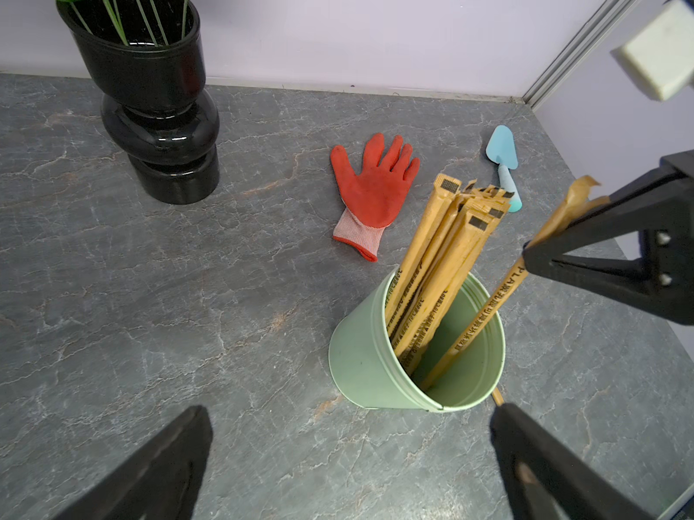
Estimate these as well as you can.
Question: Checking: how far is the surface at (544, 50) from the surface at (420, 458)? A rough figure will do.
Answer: About 793 mm, straight-line.

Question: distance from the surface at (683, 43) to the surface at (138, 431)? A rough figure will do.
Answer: ~414 mm

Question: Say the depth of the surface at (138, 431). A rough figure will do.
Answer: Somewhere near 262 mm.

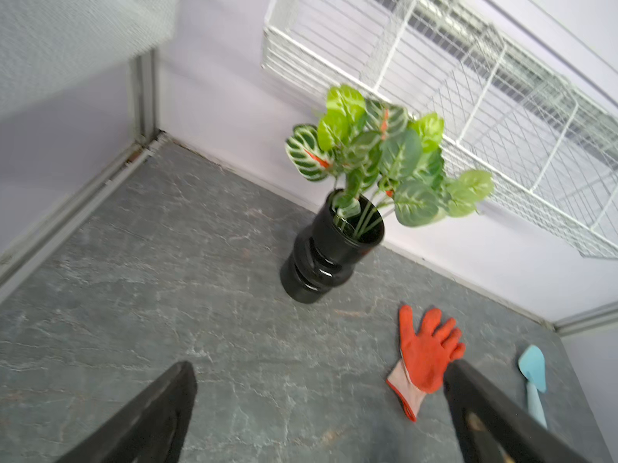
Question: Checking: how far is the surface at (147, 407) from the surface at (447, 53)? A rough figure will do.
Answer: About 466 mm, straight-line.

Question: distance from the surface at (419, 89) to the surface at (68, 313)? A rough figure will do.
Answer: ~547 mm

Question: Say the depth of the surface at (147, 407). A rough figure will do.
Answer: Somewhere near 72 mm.

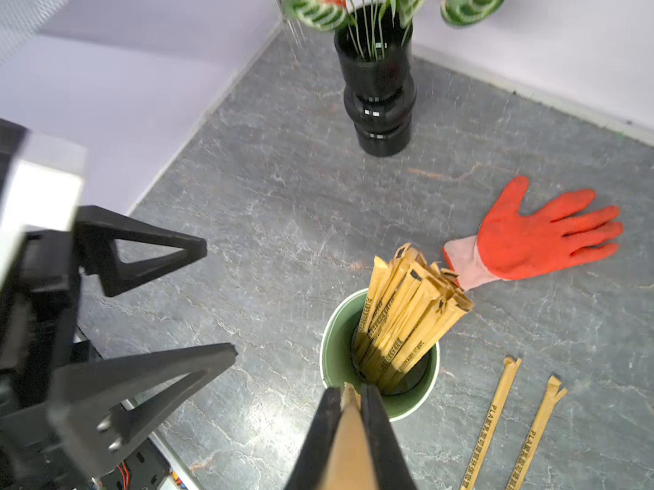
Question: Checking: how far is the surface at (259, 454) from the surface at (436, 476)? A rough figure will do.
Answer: About 224 mm, straight-line.

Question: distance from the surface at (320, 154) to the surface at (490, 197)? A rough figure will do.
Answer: ~281 mm

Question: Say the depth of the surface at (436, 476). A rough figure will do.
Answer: Somewhere near 358 mm.

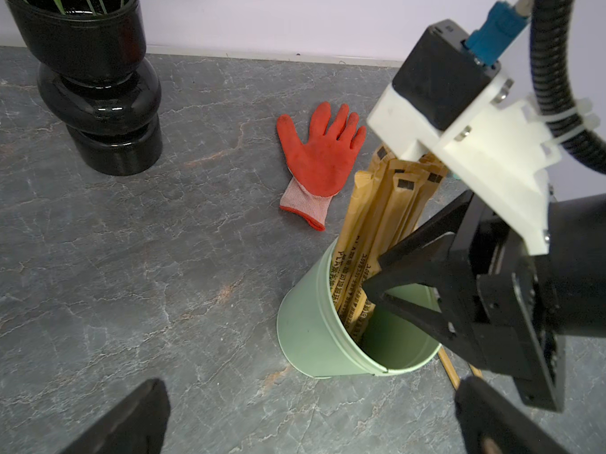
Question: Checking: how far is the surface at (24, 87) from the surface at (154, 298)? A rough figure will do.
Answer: About 299 mm, straight-line.

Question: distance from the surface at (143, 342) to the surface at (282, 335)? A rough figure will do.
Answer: ~137 mm

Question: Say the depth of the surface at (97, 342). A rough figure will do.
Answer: Somewhere near 286 mm.

